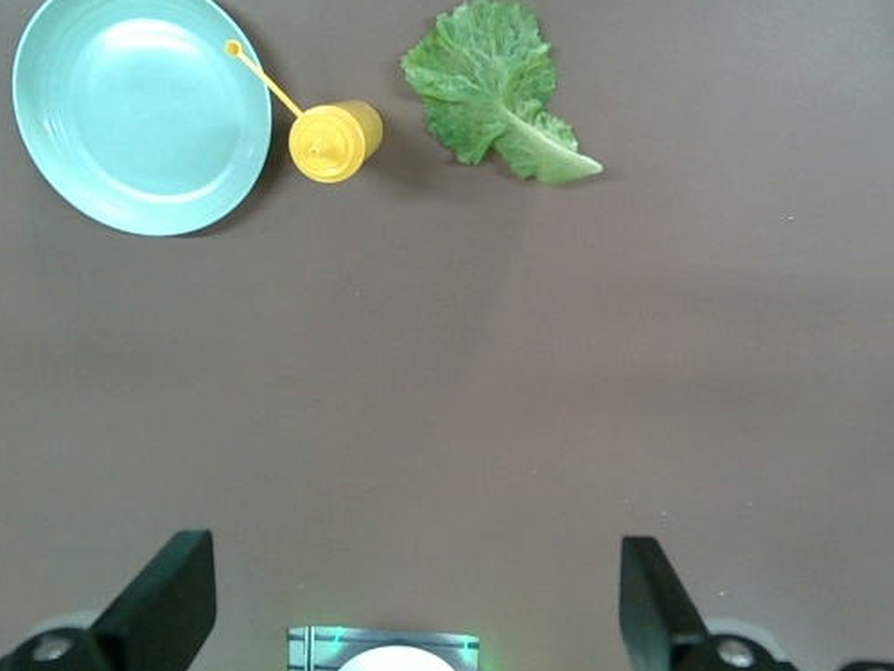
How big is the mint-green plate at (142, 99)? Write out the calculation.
True span ~ 19.8 cm
Edges: (55, 190), (229, 16)
Span in the image = sqrt((229 - 55)**2 + (190 - 16)**2) = 246 px
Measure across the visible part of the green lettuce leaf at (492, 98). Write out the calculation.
True span ~ 14.2 cm
Edges: (454, 8), (527, 178)
Span in the image = sqrt((527 - 454)**2 + (178 - 8)**2) = 185 px
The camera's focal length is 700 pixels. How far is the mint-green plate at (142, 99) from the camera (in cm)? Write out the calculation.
Distance = focal length * true span / span in the image = 700 * 19.8 / 246 = 56.3 cm
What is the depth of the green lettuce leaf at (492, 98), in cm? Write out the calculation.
Distance = focal length * true span / span in the image = 700 * 14.2 / 185 = 53.7 cm
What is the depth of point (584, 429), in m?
0.649
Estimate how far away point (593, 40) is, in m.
0.552
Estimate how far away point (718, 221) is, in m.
0.596
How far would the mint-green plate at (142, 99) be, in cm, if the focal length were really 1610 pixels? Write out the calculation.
Distance = focal length * true span / span in the image = 1610 * 19.8 / 246 = 129.6 cm
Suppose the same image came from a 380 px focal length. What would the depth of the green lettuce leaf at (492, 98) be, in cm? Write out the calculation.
Distance = focal length * true span / span in the image = 380 * 14.2 / 185 = 29.2 cm
